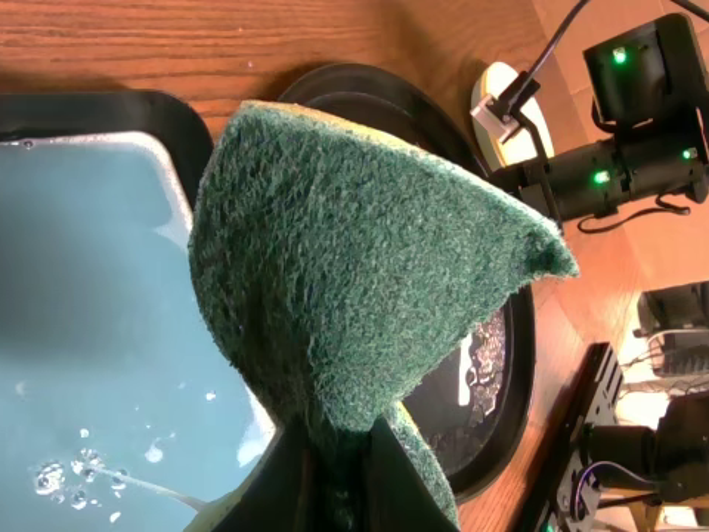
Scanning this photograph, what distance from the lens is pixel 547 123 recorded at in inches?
29.28

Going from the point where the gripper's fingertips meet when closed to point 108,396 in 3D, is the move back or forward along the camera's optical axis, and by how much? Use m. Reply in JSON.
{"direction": "forward", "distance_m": 0.130}

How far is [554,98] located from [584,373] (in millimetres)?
451

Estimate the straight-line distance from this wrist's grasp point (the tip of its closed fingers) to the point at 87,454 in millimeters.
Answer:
174

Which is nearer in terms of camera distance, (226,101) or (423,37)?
(226,101)

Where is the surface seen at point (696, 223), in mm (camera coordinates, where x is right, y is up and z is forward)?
(593, 73, 848)

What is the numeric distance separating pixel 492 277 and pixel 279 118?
4.8 centimetres

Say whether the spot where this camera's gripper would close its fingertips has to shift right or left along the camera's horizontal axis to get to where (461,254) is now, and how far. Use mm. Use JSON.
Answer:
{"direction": "right", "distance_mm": 24}

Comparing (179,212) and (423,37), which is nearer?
(179,212)

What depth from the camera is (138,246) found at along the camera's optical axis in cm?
25.3

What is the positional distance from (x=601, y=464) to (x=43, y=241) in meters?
0.525

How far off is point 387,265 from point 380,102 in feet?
1.271

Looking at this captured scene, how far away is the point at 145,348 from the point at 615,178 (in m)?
0.354

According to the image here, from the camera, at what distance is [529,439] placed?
49.8 centimetres

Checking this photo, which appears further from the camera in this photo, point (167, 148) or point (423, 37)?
point (423, 37)

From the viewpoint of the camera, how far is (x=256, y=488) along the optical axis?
6.3 centimetres

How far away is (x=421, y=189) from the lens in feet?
0.276

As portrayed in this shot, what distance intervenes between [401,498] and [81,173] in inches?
9.60

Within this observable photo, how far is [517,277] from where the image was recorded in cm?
9.1

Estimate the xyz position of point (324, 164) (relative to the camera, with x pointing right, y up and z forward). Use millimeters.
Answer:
(-5, 17, 83)

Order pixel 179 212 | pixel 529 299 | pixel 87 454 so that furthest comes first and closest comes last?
pixel 529 299
pixel 179 212
pixel 87 454

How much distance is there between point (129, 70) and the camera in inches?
10.85

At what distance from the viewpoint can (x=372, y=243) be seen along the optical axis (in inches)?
3.30

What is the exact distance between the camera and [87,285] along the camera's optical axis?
0.755ft

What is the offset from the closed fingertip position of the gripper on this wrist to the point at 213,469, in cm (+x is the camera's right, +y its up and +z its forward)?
(-7.1, -7.5, 15.8)

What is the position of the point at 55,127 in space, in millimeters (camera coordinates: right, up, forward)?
(-150, 69, 234)

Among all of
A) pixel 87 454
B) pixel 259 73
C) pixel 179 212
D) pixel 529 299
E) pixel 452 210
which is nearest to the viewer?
pixel 452 210
